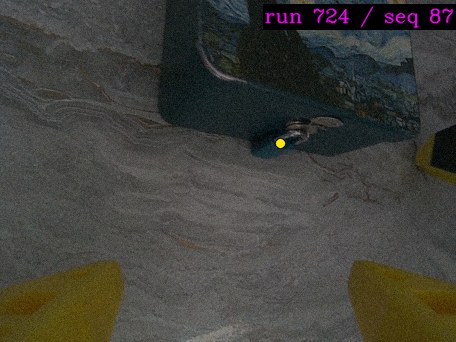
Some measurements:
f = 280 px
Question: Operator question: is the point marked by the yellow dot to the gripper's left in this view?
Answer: nope

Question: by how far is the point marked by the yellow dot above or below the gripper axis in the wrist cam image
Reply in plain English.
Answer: 5mm up in the tool frame.

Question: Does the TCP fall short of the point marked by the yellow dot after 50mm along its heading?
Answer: yep

